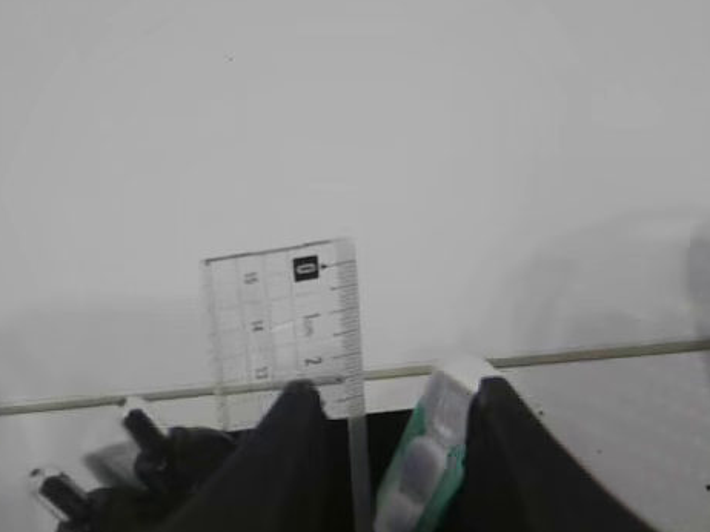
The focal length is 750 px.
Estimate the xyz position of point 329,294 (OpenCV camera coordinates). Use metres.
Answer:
(-0.005, 0.005, 0.146)

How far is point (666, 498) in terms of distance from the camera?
0.244 meters

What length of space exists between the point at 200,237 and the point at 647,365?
0.186 meters

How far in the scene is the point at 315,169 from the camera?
1.121 feet

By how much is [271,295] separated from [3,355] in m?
0.191

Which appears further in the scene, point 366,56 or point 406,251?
point 366,56

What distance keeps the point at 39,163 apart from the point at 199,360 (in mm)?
135

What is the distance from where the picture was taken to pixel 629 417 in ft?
0.859

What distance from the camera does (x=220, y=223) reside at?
1.070 ft

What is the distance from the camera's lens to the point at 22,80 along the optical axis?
388 mm

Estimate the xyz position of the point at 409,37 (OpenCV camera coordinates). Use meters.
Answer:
(0.029, -0.121, 0.397)

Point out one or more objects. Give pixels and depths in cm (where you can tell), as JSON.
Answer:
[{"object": "green-and-white knife handle", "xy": [418, 471], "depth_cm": 15.4}, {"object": "short clear plastic ruler", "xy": [289, 332]}]

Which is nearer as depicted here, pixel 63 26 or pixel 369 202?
pixel 369 202

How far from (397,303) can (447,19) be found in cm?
18.7

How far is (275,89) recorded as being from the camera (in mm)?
376

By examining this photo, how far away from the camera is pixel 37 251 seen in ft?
1.056

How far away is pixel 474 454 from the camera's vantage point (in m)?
0.109

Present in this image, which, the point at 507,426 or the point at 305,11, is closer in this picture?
the point at 507,426
